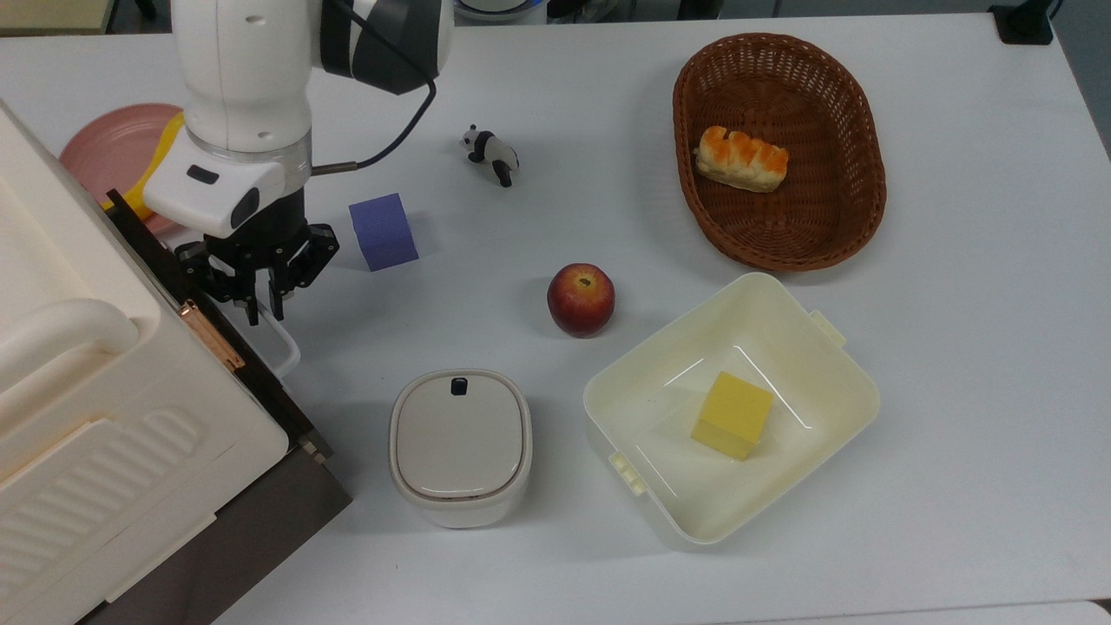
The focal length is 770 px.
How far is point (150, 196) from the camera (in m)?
0.531
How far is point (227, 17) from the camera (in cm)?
46.6
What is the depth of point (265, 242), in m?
0.618
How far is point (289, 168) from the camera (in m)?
0.570
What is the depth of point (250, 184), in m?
0.543
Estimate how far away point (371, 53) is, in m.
0.564
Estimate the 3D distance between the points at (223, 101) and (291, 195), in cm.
10.9
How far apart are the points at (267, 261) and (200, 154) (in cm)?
14.4
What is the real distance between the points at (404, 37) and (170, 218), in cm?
20.7
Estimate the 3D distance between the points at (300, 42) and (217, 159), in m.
0.106
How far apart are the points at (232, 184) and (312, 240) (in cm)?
14.8
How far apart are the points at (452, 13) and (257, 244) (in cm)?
23.7
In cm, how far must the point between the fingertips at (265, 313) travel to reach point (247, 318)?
1.9
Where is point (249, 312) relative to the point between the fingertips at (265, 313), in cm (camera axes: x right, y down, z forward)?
-0.7, -0.1, -2.0
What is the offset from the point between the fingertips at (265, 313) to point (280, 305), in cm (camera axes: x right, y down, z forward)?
2.1, -0.8, -1.6
